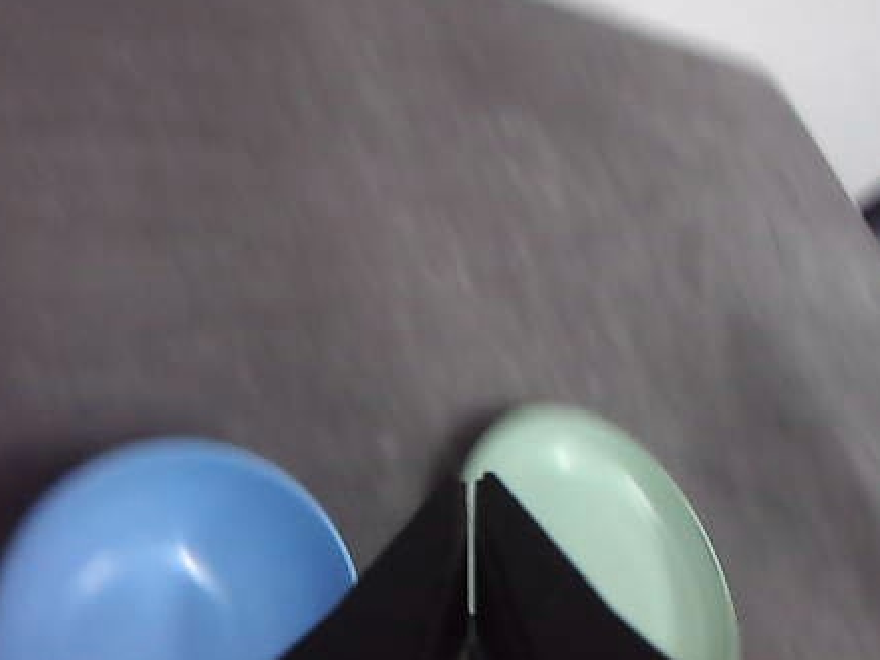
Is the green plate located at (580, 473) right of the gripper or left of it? right
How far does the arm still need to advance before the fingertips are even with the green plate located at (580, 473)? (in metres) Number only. 0.377
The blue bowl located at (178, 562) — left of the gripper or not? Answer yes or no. yes
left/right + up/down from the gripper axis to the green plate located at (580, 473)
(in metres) right: 0.065; down: 0.234
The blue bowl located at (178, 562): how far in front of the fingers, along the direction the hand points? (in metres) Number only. 0.216
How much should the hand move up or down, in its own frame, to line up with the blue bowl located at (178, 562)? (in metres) down: 0.175
